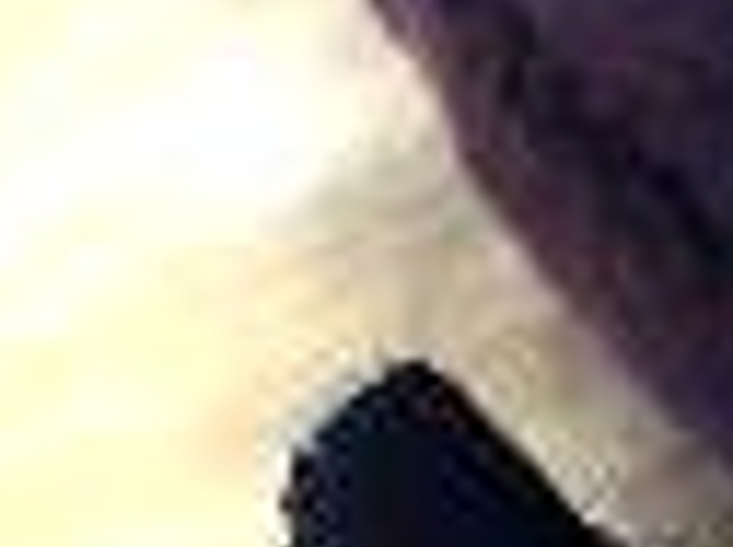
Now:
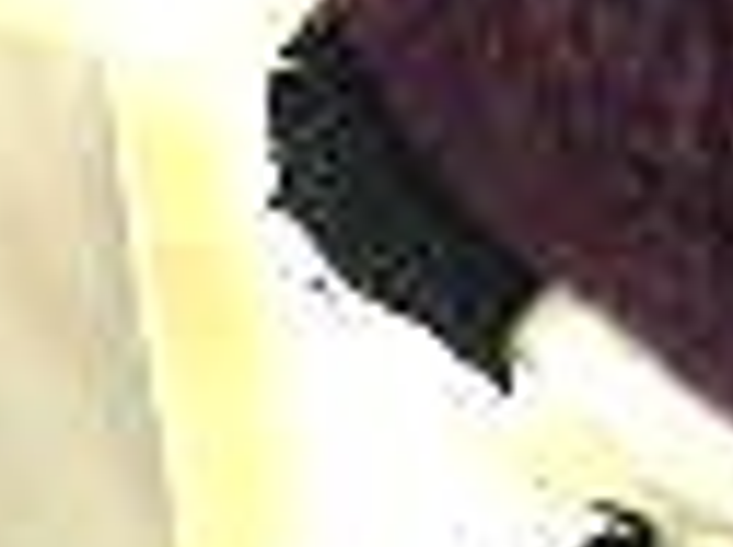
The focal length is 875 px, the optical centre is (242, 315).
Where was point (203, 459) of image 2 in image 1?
out of view
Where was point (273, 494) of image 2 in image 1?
out of view
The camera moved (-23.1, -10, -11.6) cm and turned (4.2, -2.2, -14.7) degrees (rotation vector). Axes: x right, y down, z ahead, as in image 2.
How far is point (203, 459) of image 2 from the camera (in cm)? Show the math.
In image 1: out of view, so can't triangulate
Depth ~ 40.2 cm
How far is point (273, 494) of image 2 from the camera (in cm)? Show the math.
In image 1: out of view, so can't triangulate
Depth ~ 38.0 cm
